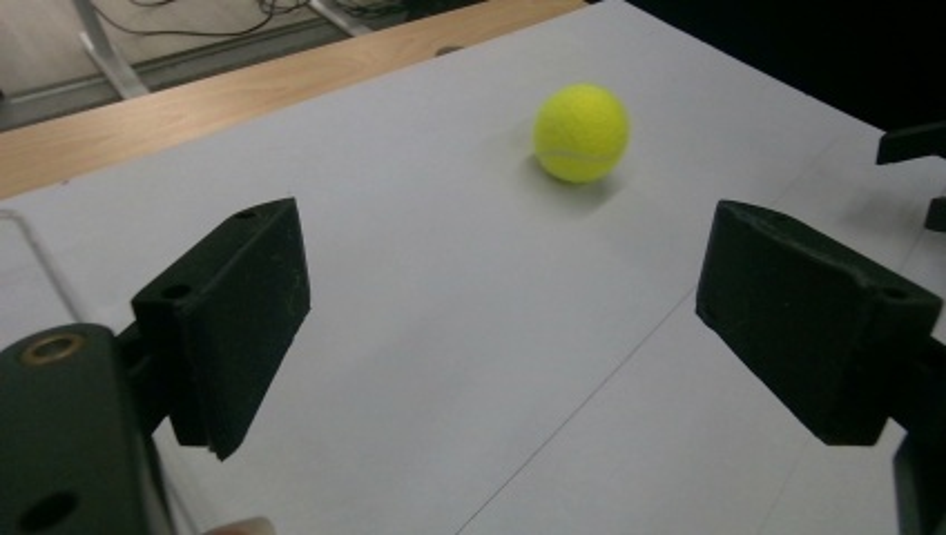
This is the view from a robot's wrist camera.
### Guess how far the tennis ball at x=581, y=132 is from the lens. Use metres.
approximately 0.311 metres

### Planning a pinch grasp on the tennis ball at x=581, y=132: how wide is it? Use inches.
approximately 2.5 inches

